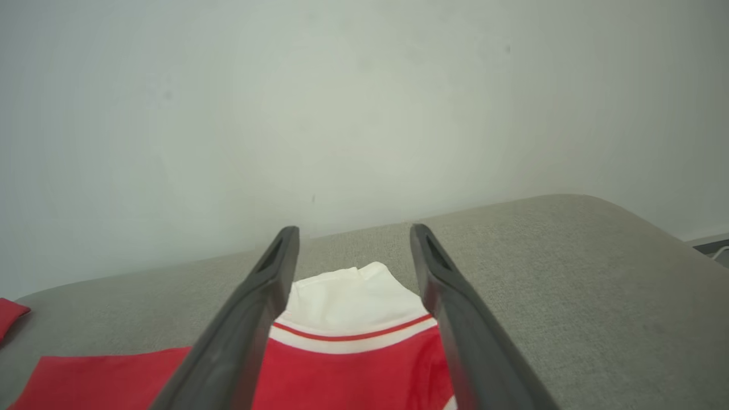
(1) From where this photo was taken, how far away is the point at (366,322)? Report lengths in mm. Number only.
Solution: 211
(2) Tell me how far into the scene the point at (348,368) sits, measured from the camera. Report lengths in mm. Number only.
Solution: 184
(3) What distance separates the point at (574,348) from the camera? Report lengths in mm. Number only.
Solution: 188
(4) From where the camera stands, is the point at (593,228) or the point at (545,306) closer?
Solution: point at (545,306)
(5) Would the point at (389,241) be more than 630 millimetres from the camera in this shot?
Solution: No.
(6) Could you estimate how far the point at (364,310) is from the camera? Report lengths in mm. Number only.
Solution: 221
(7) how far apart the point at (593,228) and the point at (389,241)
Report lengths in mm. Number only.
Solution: 235
